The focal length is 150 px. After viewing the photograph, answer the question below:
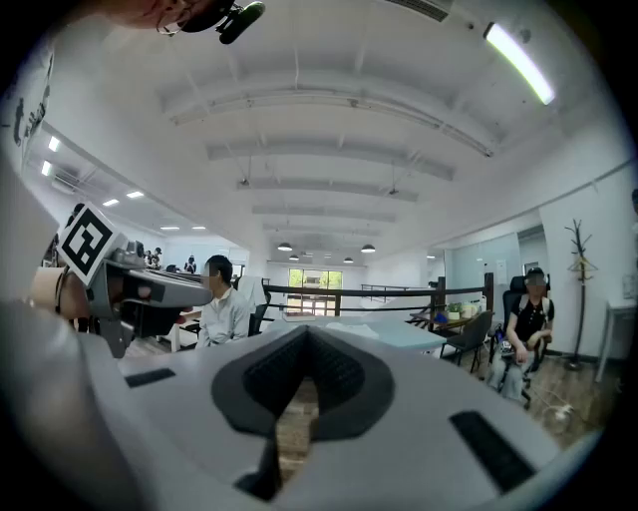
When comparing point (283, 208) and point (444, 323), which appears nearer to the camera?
point (444, 323)

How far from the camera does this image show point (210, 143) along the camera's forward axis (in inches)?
96.49

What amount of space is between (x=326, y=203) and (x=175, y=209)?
451.5cm

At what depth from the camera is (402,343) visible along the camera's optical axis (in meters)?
0.78

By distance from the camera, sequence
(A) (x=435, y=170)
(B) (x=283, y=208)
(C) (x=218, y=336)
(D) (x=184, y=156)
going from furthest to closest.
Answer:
(B) (x=283, y=208) → (A) (x=435, y=170) → (D) (x=184, y=156) → (C) (x=218, y=336)

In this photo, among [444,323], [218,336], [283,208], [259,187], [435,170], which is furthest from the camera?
[283,208]

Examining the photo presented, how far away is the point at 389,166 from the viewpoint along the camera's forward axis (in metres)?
3.21

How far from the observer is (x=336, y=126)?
7.498 ft

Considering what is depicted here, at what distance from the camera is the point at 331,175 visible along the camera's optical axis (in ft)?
12.83

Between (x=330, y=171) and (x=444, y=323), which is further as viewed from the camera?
(x=330, y=171)

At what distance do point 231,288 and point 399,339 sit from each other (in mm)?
1365

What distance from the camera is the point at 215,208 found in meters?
3.79

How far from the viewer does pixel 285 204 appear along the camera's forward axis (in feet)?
17.93

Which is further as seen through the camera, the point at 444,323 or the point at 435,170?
the point at 435,170

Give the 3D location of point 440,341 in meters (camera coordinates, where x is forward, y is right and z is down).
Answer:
(0.743, 0.853, 0.584)

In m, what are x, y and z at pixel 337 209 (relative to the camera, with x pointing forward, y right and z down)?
(5.691, 0.987, -1.748)

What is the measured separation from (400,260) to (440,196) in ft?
9.52

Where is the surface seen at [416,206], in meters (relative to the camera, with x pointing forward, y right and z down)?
(4.590, 3.675, -1.693)

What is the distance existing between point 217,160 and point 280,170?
5.312 feet

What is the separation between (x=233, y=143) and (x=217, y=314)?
3.36 meters

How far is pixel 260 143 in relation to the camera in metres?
2.67

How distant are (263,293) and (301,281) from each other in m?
6.09

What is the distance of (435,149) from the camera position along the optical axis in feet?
7.50
